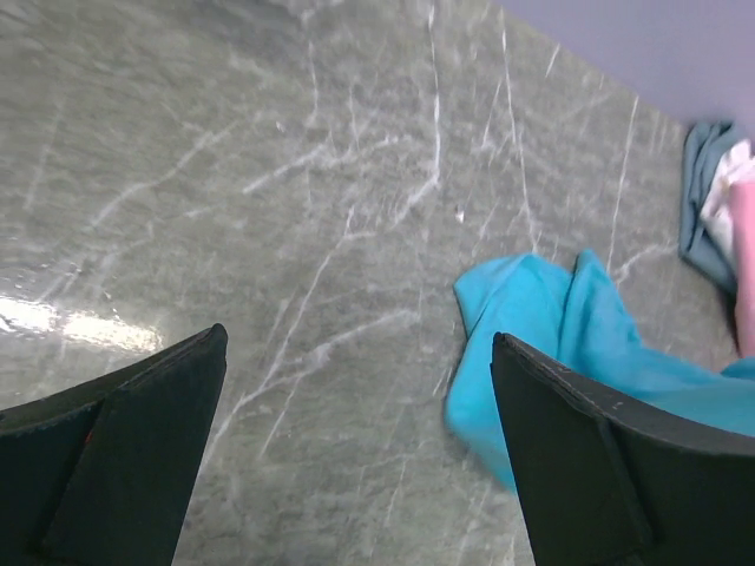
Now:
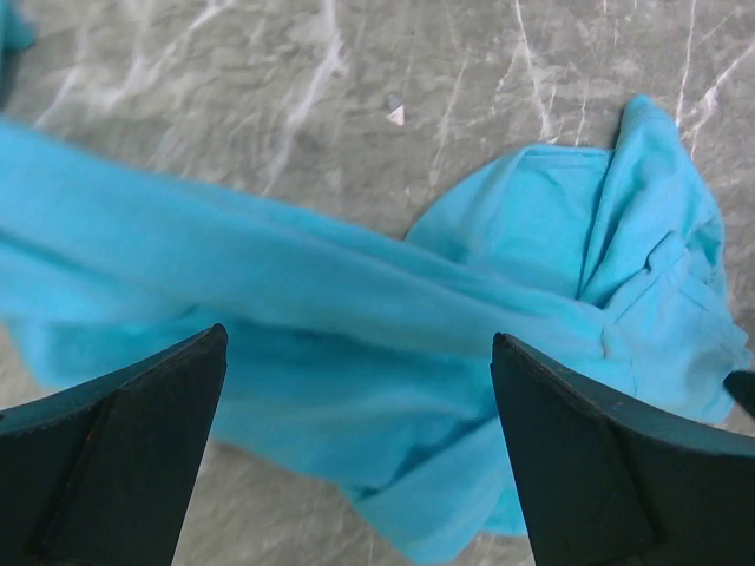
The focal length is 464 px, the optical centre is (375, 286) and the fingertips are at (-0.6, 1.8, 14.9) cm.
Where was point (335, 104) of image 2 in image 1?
[432, 200]
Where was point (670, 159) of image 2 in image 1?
[607, 284]
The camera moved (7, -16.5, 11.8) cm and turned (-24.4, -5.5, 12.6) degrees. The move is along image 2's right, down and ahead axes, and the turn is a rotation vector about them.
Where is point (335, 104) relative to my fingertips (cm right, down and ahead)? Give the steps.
Match in image 1: (432, 200)
Lens distortion: small
Corrected for the turn = (432, 200) rotated by (24.4, 5.5, -12.6) degrees = (445, -60)
Parallax in y = -60 - 104 = -164 px
Pixels from centre = -60 - 286 = -346 px
Depth = (focal length * move down - pixels from centre * move ahead) / parallax = (464 * (-16.5) - (-346) * 11.8) / (-164) = (-7656 - (-4082.8)) / (-164) = -3573.2 / (-164) = 21.8 cm
Right of the camera = (x - centre x) * depth / focal length = (335 - 375) * 21.8 / 464 = -1.9 cm
Down from the camera = (y - centre y) * depth / focal length = (104 - 286) * 21.8 / 464 = -8.6 cm
From the fingertips = (right, down, depth) - fingertips = (-1.9, -8.6, 21.8) - (-0.6, 1.8, 14.9) = (-1.3, -10.4, 6.9) cm
Between the fingers? no
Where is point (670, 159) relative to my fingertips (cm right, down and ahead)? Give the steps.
Match in image 1: (607, 284)
Lens distortion: small
Corrected for the turn = (607, 284) rotated by (24.4, 5.5, -12.6) degrees = (670, -2)
Parallax in y = -2 - 159 = -161 px
Pixels from centre = -2 - 286 = -288 px
Depth = (focal length * move down - pixels from centre * move ahead) / parallax = (464 * (-16.5) - (-288) * 11.8) / (-161) = (-7656 - (-3398.4)) / (-161) = -4257.6 / (-161) = 26.4 cm
Right of the camera: about 17.0 cm
Down from the camera: about -7.3 cm
From the fingertips = (right, down, depth) - fingertips = (17.0, -7.3, 26.4) - (-0.6, 1.8, 14.9) = (17.6, -9.1, 11.5) cm
Between the fingers? no
